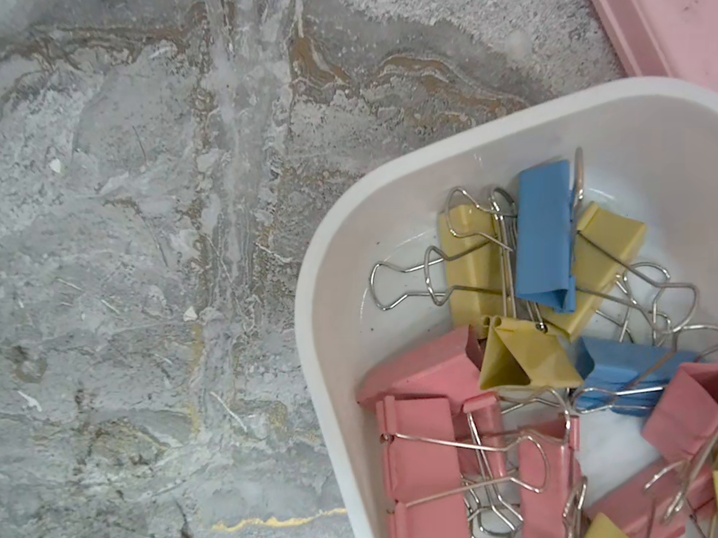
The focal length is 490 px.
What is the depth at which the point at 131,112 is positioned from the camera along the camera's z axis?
0.748 feet

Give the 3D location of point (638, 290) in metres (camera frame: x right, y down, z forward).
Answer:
(0.128, 0.009, 0.220)

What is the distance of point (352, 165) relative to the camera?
22.4 cm

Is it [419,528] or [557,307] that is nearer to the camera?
[419,528]

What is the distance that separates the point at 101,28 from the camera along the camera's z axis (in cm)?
23.1

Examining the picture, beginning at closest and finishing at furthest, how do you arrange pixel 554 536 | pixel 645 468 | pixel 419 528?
1. pixel 419 528
2. pixel 554 536
3. pixel 645 468

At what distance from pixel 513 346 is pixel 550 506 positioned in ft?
0.22

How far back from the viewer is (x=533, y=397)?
21.4 cm

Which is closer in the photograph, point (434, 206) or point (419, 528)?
point (419, 528)

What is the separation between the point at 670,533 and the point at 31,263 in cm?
30.3

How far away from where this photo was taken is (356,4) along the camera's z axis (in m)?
0.23

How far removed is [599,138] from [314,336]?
125mm

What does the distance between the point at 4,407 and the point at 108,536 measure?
71 millimetres

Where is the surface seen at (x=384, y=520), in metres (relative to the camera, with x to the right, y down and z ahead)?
(0.009, 0.084, 0.170)

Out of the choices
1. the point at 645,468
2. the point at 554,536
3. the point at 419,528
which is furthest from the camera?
the point at 645,468

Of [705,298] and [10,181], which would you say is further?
[10,181]

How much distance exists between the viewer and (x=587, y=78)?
0.22m

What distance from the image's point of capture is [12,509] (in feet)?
0.72

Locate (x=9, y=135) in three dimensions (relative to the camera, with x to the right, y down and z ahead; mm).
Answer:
(-156, -55, 229)

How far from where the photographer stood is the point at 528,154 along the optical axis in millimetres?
182

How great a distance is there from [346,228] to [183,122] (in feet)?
0.35

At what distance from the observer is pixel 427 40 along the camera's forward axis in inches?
8.90

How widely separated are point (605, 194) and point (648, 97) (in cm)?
7.0
